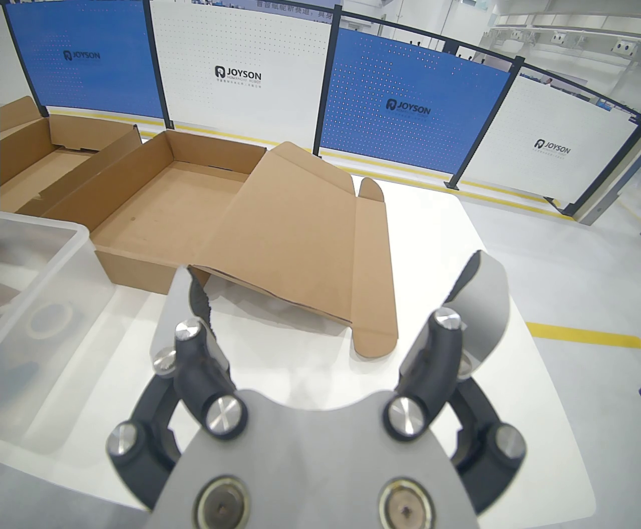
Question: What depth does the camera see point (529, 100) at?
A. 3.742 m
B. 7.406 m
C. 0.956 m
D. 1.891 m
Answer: D

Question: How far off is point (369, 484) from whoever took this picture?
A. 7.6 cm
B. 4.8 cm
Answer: B

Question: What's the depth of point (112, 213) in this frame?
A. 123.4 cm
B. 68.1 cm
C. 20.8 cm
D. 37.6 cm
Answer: D

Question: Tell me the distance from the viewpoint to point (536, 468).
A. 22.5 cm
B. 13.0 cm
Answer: A

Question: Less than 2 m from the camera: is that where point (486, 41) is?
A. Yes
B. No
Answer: B

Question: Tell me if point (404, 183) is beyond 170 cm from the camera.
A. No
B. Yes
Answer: B

